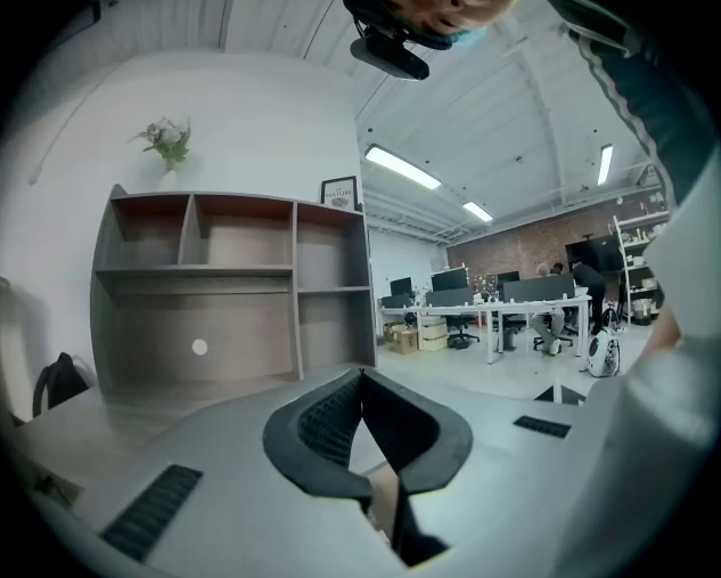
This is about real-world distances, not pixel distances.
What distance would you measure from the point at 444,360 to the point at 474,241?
4009 mm

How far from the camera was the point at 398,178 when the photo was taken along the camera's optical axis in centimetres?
255.6

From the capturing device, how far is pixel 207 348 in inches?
16.63

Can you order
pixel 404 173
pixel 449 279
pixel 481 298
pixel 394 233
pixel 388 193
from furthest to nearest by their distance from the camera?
1. pixel 394 233
2. pixel 388 193
3. pixel 449 279
4. pixel 481 298
5. pixel 404 173

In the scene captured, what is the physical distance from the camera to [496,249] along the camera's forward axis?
407.5cm

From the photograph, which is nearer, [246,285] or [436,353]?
[246,285]

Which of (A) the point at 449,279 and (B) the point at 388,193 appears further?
(B) the point at 388,193

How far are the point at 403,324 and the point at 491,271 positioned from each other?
3.168 m

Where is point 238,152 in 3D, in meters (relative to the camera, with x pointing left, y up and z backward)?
(0.504, 0.568, -0.504)

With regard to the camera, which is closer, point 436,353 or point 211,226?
point 211,226

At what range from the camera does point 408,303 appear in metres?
3.263

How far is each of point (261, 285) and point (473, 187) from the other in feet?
12.699

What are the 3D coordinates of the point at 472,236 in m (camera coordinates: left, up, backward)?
(-3.312, 1.548, -4.465)

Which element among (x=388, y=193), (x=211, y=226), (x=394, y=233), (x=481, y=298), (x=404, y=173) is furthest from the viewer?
(x=394, y=233)

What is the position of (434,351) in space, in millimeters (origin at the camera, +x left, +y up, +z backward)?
(-1322, -1123, -2841)

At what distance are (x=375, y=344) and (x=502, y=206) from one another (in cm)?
488.0

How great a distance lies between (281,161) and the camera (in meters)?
0.602

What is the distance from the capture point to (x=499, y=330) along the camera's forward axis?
2156 mm

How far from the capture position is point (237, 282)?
48.0 centimetres

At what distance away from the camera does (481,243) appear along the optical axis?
4.395 meters

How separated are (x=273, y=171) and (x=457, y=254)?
18.546 feet

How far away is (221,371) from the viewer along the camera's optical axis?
434 millimetres

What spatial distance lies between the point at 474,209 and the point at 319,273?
3.604m
